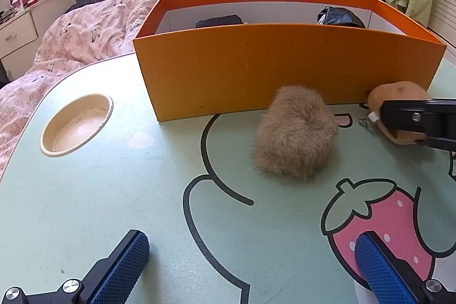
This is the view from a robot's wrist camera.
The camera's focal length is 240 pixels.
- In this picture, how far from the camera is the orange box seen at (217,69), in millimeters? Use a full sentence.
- In this image, the depth of the orange box seen at (217,69) is roughly 143 millimeters.
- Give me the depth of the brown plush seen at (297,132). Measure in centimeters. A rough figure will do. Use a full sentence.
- In this image, the depth of the brown plush seen at (297,132) is roughly 12 centimeters.
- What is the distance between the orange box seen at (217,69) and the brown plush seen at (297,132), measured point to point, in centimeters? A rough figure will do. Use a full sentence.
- The Euclidean distance from the orange box seen at (217,69) to the brown plush seen at (297,132) measures 6 centimeters.
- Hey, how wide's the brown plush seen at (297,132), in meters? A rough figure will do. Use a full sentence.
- The true width of the brown plush seen at (297,132) is 0.04 meters.
